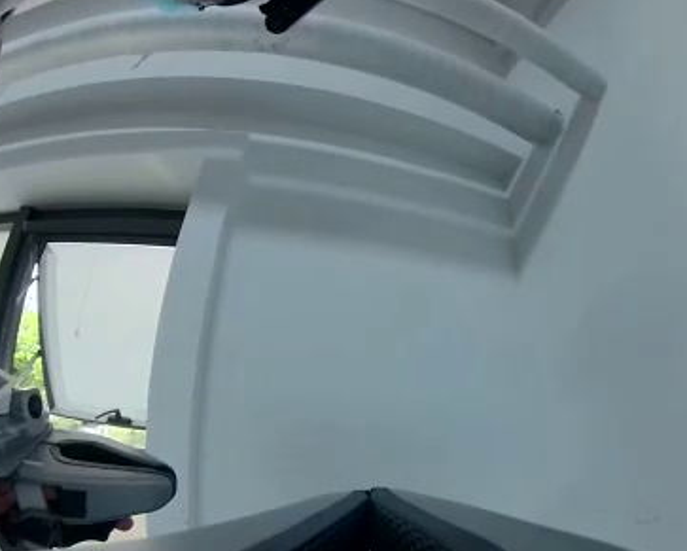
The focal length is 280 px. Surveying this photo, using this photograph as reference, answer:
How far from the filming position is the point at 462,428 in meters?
0.655

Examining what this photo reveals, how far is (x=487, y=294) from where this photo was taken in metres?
0.828

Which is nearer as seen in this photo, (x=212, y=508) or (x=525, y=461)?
(x=212, y=508)

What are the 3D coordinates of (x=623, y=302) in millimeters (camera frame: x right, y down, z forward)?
(629, 20, 483)

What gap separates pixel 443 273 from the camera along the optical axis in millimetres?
824

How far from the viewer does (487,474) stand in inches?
24.07

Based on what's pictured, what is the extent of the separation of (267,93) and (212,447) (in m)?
0.960

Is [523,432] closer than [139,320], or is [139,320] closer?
[523,432]

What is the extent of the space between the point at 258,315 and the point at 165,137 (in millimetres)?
606

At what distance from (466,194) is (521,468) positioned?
90.9cm

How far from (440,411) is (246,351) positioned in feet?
1.710

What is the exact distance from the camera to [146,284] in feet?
3.127

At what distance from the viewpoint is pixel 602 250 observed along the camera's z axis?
1.865ft

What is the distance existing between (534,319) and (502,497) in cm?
55.4

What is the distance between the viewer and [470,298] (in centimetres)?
81.1

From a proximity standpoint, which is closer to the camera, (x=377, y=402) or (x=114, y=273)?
(x=377, y=402)

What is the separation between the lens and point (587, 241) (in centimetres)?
62.0

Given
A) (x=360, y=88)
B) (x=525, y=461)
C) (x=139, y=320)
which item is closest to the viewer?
(x=525, y=461)

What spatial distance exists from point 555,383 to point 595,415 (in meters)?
0.152

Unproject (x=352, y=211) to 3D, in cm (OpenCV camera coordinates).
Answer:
(2.6, -18.6, 84.1)

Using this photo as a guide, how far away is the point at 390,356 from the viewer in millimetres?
703

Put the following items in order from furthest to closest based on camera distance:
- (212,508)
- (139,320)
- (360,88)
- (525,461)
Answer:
1. (139,320)
2. (360,88)
3. (525,461)
4. (212,508)

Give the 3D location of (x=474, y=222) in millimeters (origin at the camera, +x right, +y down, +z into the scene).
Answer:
(430, -192, 924)
